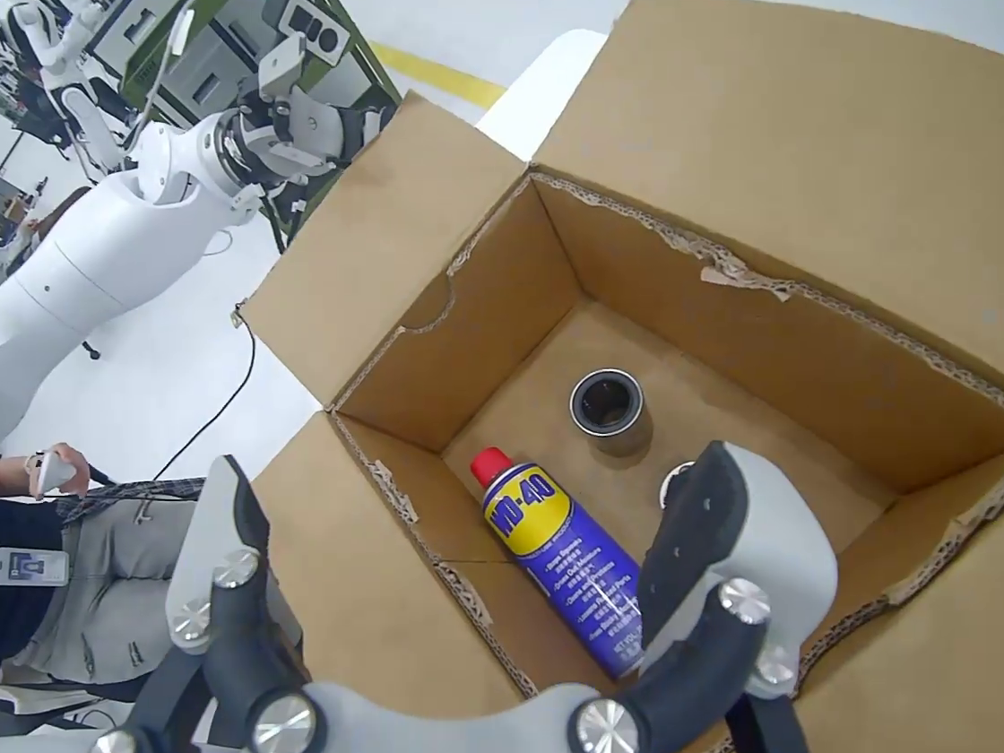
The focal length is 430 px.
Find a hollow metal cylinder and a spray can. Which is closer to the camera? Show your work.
Hollow metal cylinder: pixel (601, 398), depth ≈ 32.7 cm
Spray can: pixel (585, 575), depth ≈ 28.8 cm
Depths: 28.8 < 32.7
Closer to the camera: spray can
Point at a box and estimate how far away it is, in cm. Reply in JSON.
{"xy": [792, 217], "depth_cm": 18.9}
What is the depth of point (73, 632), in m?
0.683
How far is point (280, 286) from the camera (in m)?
0.350
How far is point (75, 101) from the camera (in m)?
1.756
